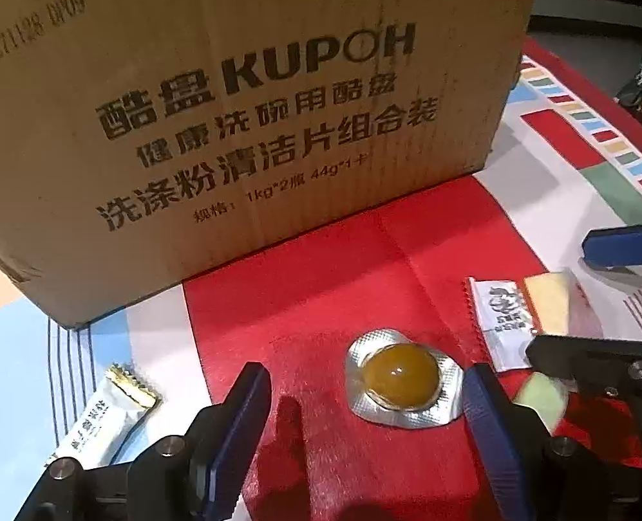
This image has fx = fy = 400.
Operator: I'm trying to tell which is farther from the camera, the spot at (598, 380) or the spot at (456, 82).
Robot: spot at (456, 82)
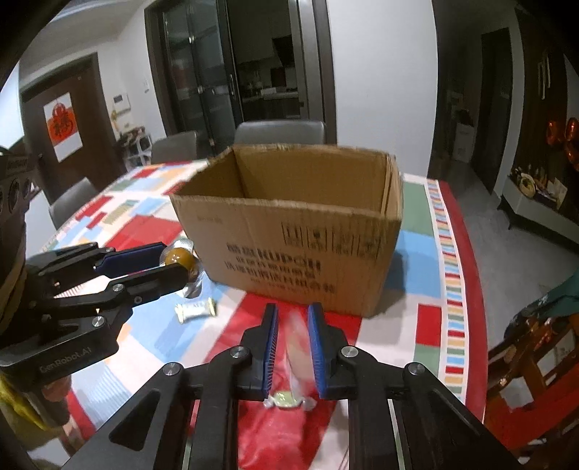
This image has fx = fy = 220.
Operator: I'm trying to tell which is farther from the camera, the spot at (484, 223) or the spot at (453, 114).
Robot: spot at (453, 114)
